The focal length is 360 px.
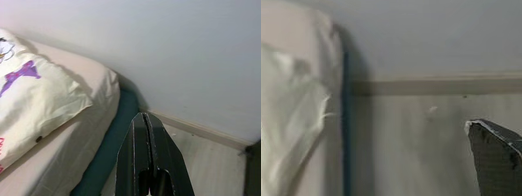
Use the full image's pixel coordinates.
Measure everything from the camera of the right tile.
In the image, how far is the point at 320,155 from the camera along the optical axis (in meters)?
0.402

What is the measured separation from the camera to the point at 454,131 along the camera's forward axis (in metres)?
0.842

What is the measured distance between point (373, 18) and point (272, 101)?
320mm

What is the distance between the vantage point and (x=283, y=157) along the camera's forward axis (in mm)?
332

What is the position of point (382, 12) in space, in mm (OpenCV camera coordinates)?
(-16, -144, 608)

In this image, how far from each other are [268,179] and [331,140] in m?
0.133

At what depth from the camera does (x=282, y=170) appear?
1.077 ft

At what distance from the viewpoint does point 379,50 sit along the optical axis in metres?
0.715

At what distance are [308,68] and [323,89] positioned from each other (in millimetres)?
41

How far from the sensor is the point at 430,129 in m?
0.840

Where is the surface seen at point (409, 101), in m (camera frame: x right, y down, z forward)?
(0.041, 0.009, 0.864)

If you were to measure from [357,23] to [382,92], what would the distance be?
257mm

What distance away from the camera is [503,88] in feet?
2.852

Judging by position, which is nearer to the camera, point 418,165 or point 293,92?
point 293,92

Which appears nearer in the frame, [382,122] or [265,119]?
[265,119]

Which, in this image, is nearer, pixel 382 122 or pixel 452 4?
pixel 452 4

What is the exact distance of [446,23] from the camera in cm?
64.9
